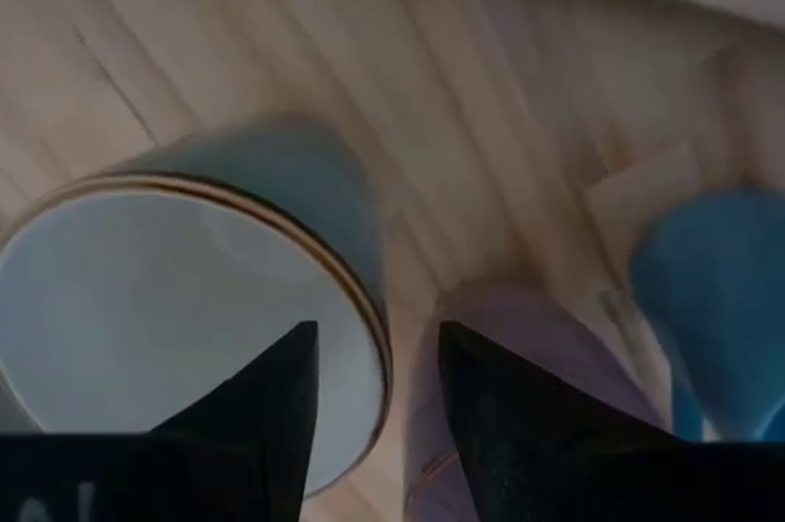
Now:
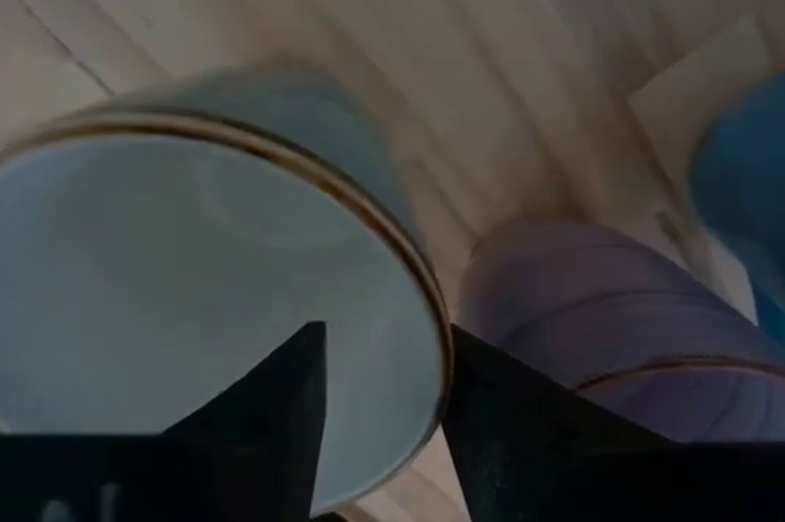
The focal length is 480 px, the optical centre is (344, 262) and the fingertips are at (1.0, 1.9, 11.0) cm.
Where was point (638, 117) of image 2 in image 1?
[590, 208]
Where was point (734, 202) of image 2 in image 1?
[658, 296]
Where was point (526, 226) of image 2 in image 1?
[486, 287]
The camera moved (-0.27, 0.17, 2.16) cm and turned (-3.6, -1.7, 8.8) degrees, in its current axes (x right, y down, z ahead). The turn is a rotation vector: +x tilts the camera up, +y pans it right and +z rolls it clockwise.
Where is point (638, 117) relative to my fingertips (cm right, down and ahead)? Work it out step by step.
Same point in image 1: (590, 208)
Lens distortion: small
Without the rotation = (590, 208) rotated by (3.6, 1.7, -8.8) degrees = (597, 137)
Shift in x = 597 - 638 = -41 px
Pixels from centre = 597 - 344 = 253 px
Depth = (focal length · move right - pixels from centre · move ahead) / shift = (480 · (-0.27) - 253 · 2.16) / (-41) = (-129.6 - 546.48) / (-41) = -676.08 / (-41) = 16.5 cm
Right of the camera = (x - centre x) · depth / focal length = (638 - 344) · 16.5 / 480 = 10.1 cm
Down from the camera = (y - centre y) · depth / focal length = (117 - 262) · 16.5 / 480 = -5.0 cm
Offset = (right, down, depth) - fingertips = (10.1, -5.0, 16.5) - (1.0, 1.9, 11.0) = (9.1, -6.9, 5.5) cm
Between the fingers? no
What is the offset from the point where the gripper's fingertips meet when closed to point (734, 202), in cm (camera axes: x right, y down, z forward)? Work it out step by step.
Same point in image 1: (658, 296)
Lens distortion: small
Without the rotation = (658, 296) rotated by (3.6, 1.7, -8.8) degrees = (678, 216)
Shift in x = 678 - 734 = -56 px
Pixels from centre = 678 - 344 = 334 px
Depth = (focal length · move right - pixels from centre · move ahead) / shift = (480 · (-0.27) - 334 · 2.16) / (-56) = (-129.6 - 721.44) / (-56) = -851.04 / (-56) = 15.2 cm
Right of the camera ≈ 12.5 cm
Down from the camera ≈ -1.9 cm
Offset = (right, down, depth) - fingertips = (12.5, -1.9, 15.2) - (1.0, 1.9, 11.0) = (11.5, -3.8, 4.2) cm
Between the fingers? no
